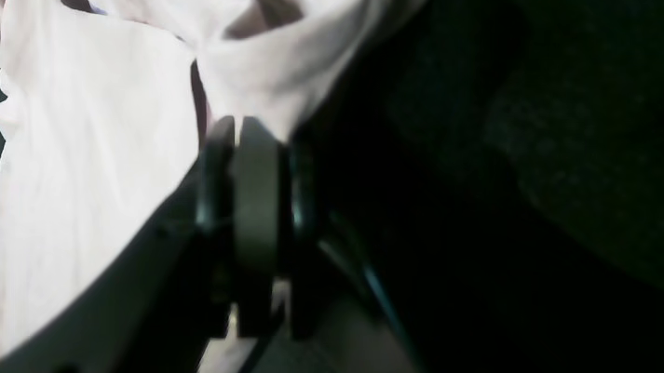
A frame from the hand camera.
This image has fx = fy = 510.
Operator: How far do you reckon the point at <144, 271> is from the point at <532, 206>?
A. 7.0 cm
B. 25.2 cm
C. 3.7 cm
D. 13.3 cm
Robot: A
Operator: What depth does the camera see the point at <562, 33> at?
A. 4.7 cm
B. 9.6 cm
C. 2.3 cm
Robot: B
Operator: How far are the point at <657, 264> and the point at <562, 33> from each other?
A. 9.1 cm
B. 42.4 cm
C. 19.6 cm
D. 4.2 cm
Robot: D
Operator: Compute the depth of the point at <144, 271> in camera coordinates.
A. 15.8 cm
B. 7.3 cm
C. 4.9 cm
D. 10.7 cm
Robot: B
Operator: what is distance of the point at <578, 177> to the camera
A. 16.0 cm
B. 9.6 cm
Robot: B
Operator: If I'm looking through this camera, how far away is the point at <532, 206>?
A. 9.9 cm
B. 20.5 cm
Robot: A
